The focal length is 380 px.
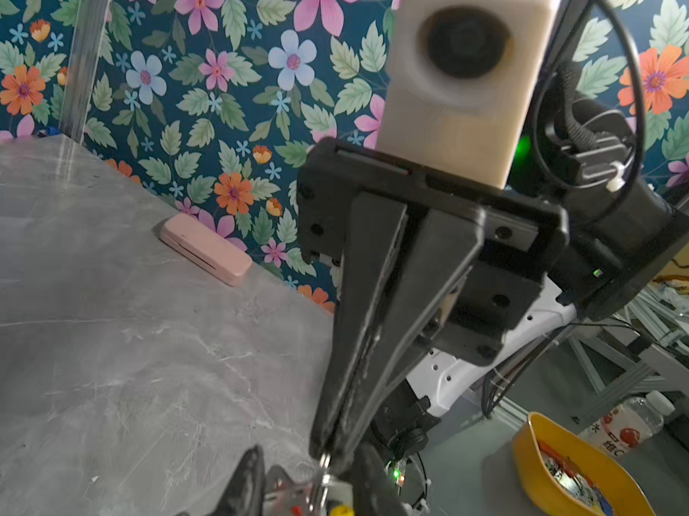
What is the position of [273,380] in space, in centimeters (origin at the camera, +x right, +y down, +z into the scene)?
(-11.0, 17.1, 56.3)

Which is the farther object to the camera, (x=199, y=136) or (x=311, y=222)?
(x=199, y=136)

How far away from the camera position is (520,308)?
0.161m

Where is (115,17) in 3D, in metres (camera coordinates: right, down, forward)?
(-0.431, -0.423, 0.672)

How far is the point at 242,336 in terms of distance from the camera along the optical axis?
0.592 metres

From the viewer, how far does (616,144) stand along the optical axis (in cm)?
26.1

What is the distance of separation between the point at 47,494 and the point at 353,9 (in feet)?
2.306

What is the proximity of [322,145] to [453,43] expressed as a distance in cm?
7.3

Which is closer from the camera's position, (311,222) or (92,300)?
(311,222)

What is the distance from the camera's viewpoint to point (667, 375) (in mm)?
685

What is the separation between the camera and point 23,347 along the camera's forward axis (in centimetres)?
39.9

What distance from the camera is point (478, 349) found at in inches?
6.79

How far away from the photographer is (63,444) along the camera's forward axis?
0.358 meters

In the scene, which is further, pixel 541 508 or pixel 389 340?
pixel 541 508

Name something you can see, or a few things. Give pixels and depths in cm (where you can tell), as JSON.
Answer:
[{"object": "yellow tub", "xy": [584, 490]}, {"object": "pink case", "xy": [204, 249], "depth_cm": 65.0}]

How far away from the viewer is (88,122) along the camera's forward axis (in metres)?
0.763

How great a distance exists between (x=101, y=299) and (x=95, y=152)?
1.479ft

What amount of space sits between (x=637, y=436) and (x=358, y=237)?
0.918 metres
